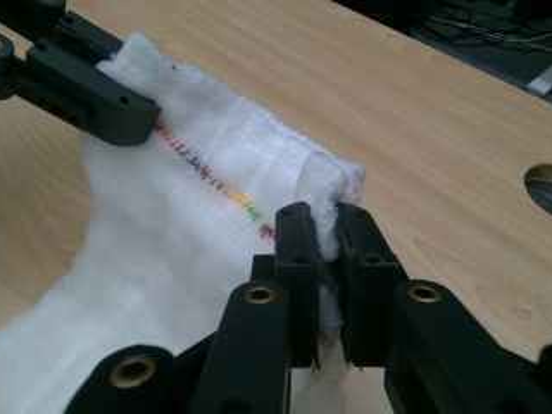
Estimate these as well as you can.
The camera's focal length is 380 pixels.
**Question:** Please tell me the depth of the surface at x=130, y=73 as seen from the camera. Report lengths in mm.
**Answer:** I'd say 125 mm.

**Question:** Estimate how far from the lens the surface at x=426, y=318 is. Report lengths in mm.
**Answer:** Looks like 60 mm.

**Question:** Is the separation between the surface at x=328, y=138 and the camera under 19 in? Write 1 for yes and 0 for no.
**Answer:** 1

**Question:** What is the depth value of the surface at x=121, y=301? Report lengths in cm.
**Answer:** I'd say 18.0 cm.

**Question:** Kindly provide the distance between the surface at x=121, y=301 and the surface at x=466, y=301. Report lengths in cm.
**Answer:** They're about 17.0 cm apart.

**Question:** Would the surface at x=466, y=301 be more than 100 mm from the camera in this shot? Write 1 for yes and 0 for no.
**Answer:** 1

